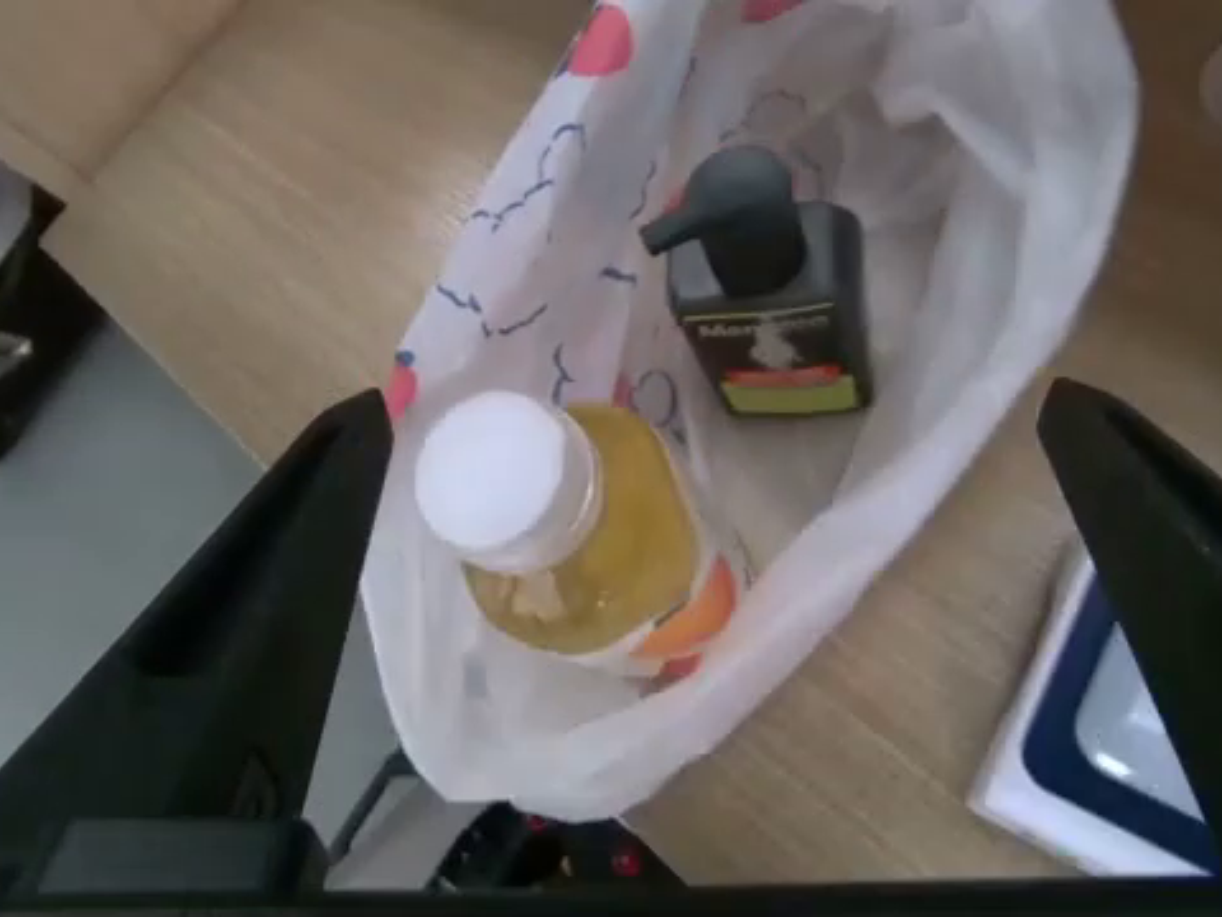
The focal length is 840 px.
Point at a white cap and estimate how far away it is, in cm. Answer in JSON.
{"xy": [505, 485], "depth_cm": 19.2}
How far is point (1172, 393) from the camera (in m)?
0.287
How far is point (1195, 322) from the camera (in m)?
0.294
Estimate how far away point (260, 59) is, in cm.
50.0
